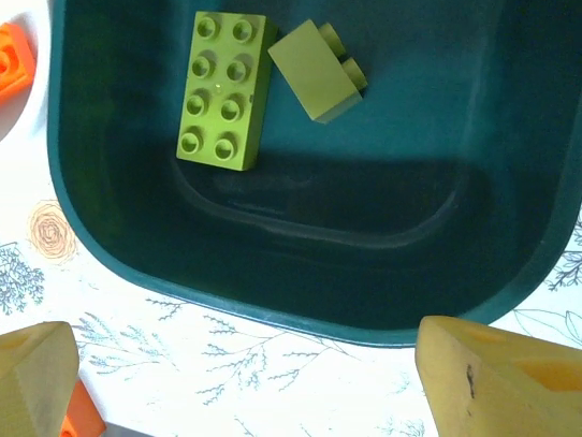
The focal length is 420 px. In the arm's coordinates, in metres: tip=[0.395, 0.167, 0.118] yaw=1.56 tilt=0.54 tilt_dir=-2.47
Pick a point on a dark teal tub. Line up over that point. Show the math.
Dark teal tub: pixel (108, 233)
Spot straight below the gripper: (304, 273)
Offset right in the image ≈ -0.069 m
Offset up in the image ≈ 0.015 m
Image right, in the arm's axes = (cos(yaw), sin(yaw)) = (cos(1.56), sin(1.56)) = (0.011, 1.000)
Image up, in the arm's axes = (-sin(yaw), cos(yaw)) = (-1.000, 0.011)
Move = offset right × image right + offset up × image up = -0.069 × (0.011, 1.000) + 0.015 × (-1.000, 0.011) = (-0.016, -0.069) m
Target = tip + move = (0.395, 0.167) + (-0.016, -0.069) = (0.379, 0.098) m
Length of the move = √((-0.016)² + (-0.069)²) = 0.071 m
Lined up to begin with (within 0.02 m)? 0.071 ≥ 0.02, so no
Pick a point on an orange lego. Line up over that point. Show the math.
Orange lego: pixel (83, 416)
Spot straight below the gripper: (304, 273)
Offset right in the image ≈ -0.132 m
Offset up in the image ≈ -0.097 m
Image right, in the arm's axes = (cos(yaw), sin(yaw)) = (cos(1.56), sin(1.56)) = (0.011, 1.000)
Image up, in the arm's axes = (-sin(yaw), cos(yaw)) = (-1.000, 0.011)
Move = offset right × image right + offset up × image up = -0.132 × (0.011, 1.000) + (-0.097) × (-1.000, 0.011) = (0.096, -0.133) m
Target = tip + move = (0.395, 0.167) + (0.096, -0.133) = (0.491, 0.034) m
Length of the move = √(0.096² + (-0.133)²) = 0.164 m
Lined up to begin with (within 0.02 m)? 0.164 ≥ 0.02, so no
